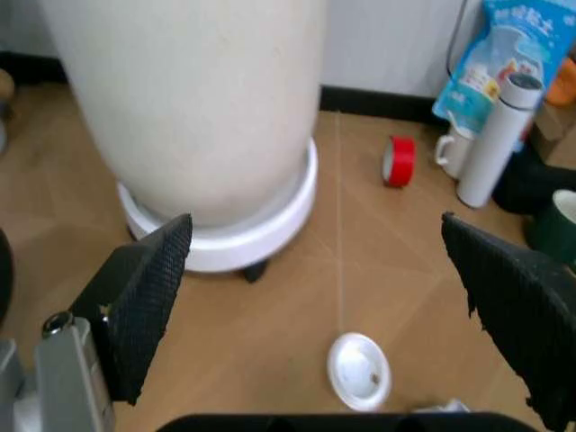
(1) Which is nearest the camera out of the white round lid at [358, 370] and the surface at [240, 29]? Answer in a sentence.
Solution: I'd say the surface at [240, 29].
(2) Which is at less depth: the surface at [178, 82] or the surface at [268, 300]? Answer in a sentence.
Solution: The surface at [178, 82] is nearer the lens.
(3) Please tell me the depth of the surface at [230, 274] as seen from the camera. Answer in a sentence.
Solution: The depth is 22.0 in.
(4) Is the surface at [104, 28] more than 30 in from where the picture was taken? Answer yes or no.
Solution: No
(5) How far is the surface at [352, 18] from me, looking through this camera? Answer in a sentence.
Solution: It's roughly 29.8 in from the lens.
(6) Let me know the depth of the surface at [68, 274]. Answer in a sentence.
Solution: It's about 21.6 in away.
